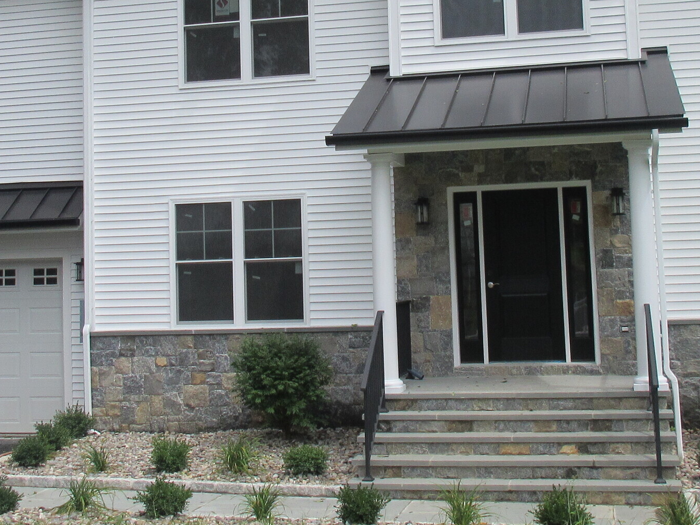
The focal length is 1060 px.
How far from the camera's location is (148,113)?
13047 millimetres

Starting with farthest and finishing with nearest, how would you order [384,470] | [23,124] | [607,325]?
[23,124]
[607,325]
[384,470]

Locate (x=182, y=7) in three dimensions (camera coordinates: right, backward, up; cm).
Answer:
(-210, -1302, 319)

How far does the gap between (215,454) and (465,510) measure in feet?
12.0

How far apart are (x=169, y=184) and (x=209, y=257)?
1.03 meters

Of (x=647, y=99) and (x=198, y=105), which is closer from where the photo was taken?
(x=647, y=99)

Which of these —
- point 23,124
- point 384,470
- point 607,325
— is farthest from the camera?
point 23,124

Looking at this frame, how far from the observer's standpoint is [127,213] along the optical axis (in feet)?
42.9

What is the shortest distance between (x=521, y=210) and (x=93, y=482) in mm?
5489

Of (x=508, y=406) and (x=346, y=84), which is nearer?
(x=508, y=406)

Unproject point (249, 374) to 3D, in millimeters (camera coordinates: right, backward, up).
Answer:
(-1084, -11590, -1196)

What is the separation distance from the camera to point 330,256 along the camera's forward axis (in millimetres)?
12572

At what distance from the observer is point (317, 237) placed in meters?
12.6

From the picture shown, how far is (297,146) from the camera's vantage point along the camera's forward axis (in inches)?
500

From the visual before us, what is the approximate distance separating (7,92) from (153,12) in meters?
2.43

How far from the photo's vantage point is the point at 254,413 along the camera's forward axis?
1248 cm

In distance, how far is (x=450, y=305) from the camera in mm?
12142

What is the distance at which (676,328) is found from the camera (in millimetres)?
11774

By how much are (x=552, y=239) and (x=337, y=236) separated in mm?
2496

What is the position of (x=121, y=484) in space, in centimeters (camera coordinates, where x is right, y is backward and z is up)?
(-210, -994, -202)

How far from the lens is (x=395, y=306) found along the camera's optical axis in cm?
1124

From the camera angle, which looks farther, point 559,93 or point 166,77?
point 166,77

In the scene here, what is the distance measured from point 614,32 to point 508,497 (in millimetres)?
5251
